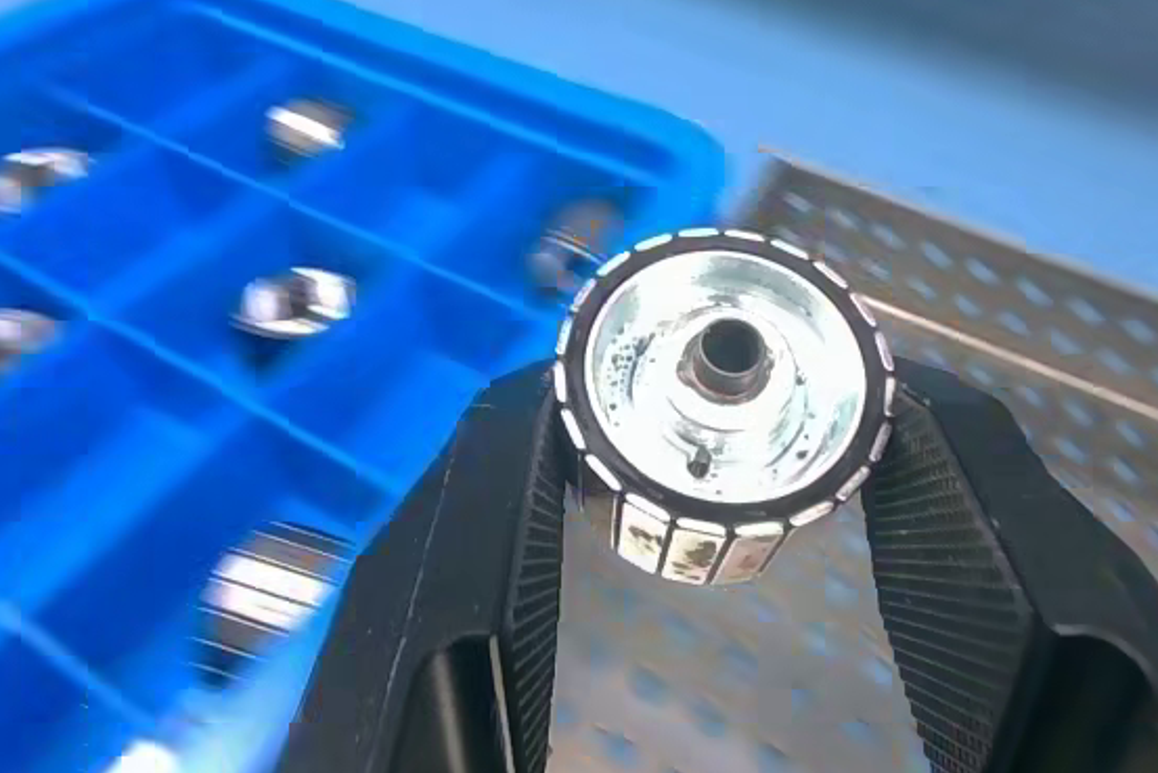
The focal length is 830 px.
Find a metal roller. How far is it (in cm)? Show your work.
Location: (725, 405)
Opposite edges: (666, 236), (786, 535)
Size in the image = √((786 - 666)² + (535 - 236)²) = 322 px
True size ≈ 3.6 cm
Distance = focal length · true size / size in the image = 830 · 3.6 / 322 = 9.3 cm
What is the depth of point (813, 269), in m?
0.095
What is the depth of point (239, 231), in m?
0.236
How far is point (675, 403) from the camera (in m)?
0.087
